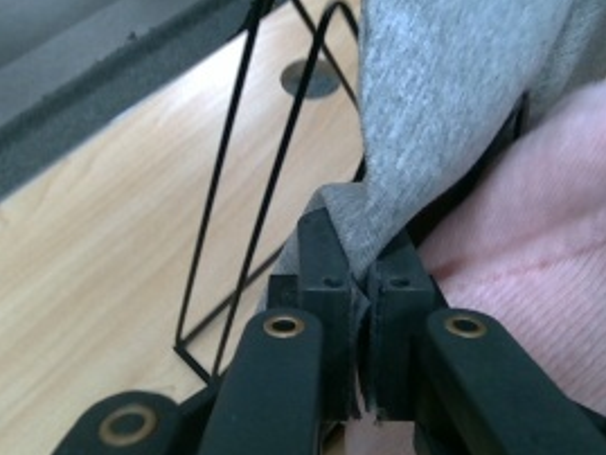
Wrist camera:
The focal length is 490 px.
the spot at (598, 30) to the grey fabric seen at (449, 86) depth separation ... 70 mm
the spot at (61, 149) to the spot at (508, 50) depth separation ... 1030 mm
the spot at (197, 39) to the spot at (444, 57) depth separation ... 1256 mm
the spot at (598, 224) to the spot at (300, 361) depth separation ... 41 mm
